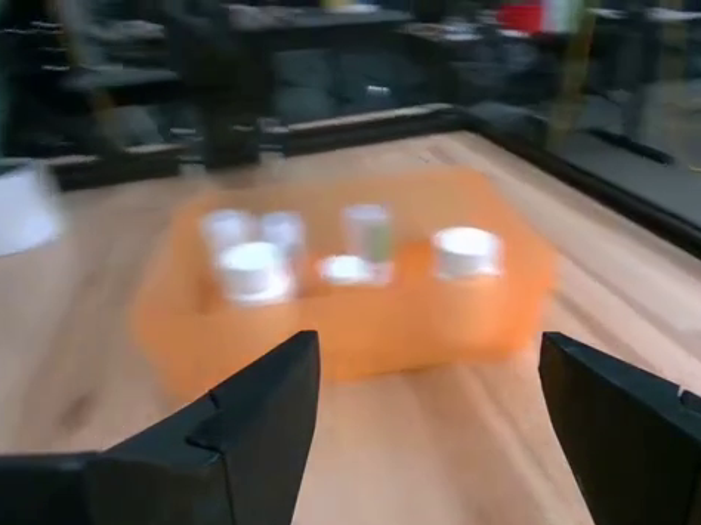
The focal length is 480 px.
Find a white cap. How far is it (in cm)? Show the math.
Position in the image: (466, 246)
Opposite edges: (436, 253), (501, 248)
Size in pixels = √((501 - 436)² + (253 - 248)²) = 65 px
True size ≈ 3.9 cm
Distance = focal length × true size / size in pixels = 480 × 3.9 / 65 = 28.8 cm
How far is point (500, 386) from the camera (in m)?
0.291
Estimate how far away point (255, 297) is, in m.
0.287
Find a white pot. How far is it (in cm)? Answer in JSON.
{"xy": [0, 219], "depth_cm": 45.9}
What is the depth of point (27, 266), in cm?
45.8
